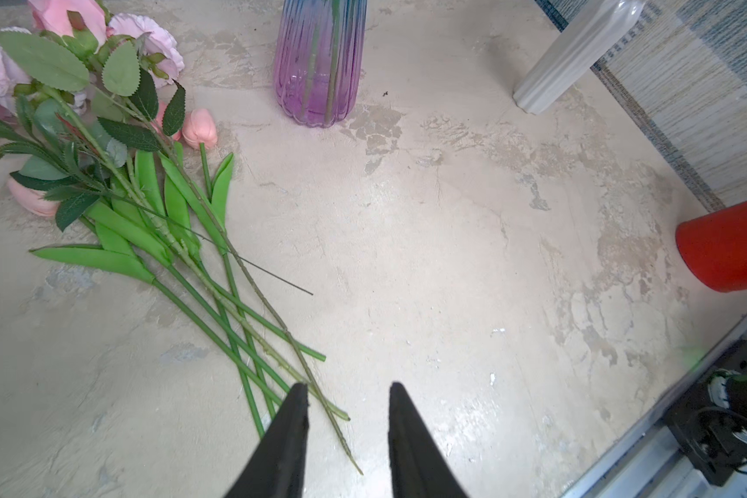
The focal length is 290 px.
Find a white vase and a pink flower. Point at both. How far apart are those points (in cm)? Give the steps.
White vase: at (606, 18), depth ≈ 35.1 cm
Pink flower: at (125, 24), depth ≈ 29.3 cm
Gap in the image plane ≈ 53.7 cm
Depth gap = 35.1 - 29.3 = 5.8 cm
Distance = sqrt(gap in the image plane^2 + depth gap^2) = sqrt(53.7^2 + 5.8^2) = 54.0 cm
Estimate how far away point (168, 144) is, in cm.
29.0
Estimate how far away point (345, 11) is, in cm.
27.1
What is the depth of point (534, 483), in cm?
27.9
